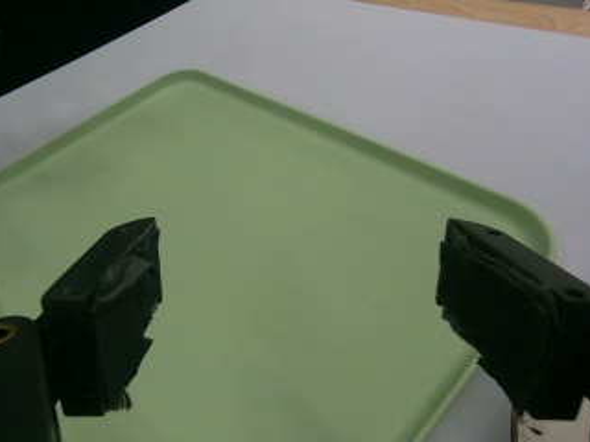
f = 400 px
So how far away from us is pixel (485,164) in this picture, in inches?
11.0
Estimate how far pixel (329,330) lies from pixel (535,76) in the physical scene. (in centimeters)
27.7
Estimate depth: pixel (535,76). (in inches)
13.3
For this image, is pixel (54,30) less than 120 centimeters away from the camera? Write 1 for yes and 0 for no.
1
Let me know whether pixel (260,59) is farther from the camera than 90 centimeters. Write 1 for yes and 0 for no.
0
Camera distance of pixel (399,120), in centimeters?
32.5
